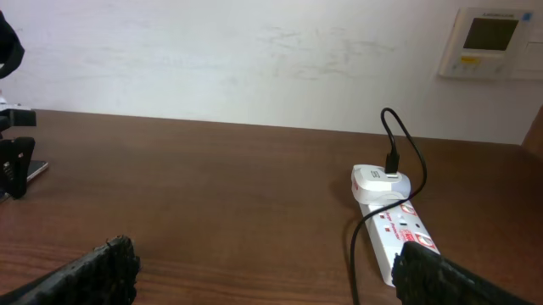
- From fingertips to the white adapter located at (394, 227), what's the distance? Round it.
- 0.27 m
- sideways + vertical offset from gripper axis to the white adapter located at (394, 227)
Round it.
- right by 0.15 m, down by 0.14 m
